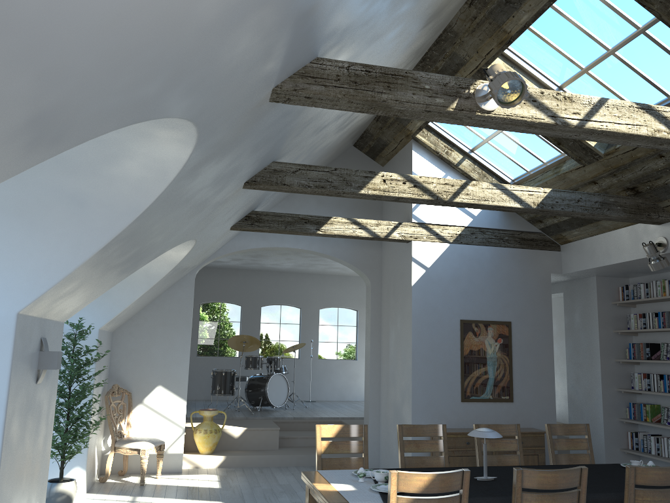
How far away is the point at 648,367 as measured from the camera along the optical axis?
25.8ft

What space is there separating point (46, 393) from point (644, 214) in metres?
5.94

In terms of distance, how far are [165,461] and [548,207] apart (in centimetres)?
573

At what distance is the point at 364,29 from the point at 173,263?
12.8ft

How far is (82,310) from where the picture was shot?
21.7 ft

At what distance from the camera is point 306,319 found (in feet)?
44.7

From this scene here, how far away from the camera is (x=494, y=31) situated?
17.7ft

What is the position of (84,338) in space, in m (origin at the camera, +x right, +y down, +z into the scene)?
(-2.63, 0.91, 6.07)

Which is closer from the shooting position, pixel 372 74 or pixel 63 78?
pixel 63 78

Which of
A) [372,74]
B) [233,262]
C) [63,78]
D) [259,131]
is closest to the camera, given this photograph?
[63,78]

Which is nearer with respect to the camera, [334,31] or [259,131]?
[334,31]

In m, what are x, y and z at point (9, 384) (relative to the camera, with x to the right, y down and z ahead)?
(-1.97, 0.80, 3.50)

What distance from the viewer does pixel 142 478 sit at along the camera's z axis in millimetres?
6916

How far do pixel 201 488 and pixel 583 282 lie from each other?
19.4 feet

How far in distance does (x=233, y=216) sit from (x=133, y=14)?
15.9ft

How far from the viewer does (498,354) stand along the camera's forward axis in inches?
301

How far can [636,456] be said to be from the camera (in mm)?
7879

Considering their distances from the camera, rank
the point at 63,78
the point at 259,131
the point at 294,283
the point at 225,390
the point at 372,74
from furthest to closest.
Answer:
1. the point at 294,283
2. the point at 225,390
3. the point at 259,131
4. the point at 372,74
5. the point at 63,78

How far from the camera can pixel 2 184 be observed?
3370 mm

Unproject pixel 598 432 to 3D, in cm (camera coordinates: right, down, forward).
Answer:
(360, 247, 793)

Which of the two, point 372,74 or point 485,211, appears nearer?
point 372,74

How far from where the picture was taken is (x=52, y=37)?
1504 millimetres

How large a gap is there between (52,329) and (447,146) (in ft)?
17.7
